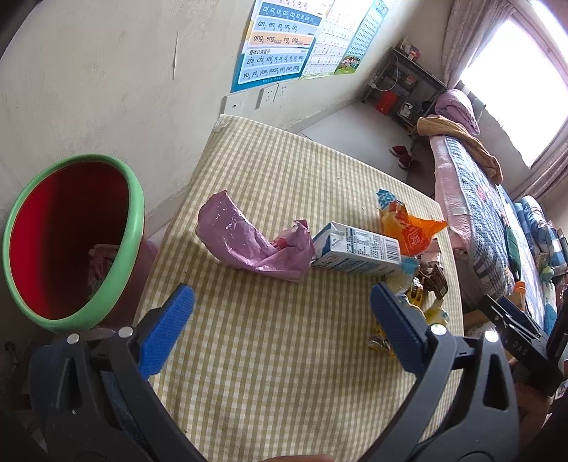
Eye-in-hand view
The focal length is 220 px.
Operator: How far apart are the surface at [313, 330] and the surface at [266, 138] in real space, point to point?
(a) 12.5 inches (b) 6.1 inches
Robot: (a) 12.5 inches
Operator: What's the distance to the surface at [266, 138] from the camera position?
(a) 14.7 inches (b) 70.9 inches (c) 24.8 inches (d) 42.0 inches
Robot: (a) 14.7 inches
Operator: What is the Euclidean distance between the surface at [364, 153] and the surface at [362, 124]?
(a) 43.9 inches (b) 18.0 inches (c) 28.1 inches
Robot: (b) 18.0 inches
